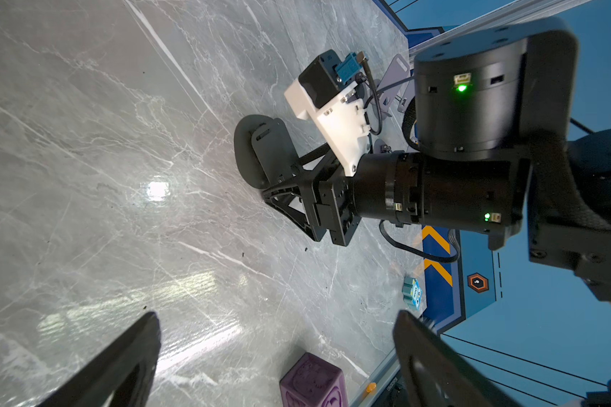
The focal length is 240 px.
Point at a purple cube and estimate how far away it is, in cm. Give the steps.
Pixel: (311, 385)
Edges: (281, 379), (344, 379)
Apparent size = 344 - 281 = 63 px
True size ≈ 7.2 cm
Distance from the camera = focal length * true size / apparent size = 240 * 7.2 / 63 = 27.4 cm
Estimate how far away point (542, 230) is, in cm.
14.1
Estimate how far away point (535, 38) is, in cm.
12.4
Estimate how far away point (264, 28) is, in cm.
30.0
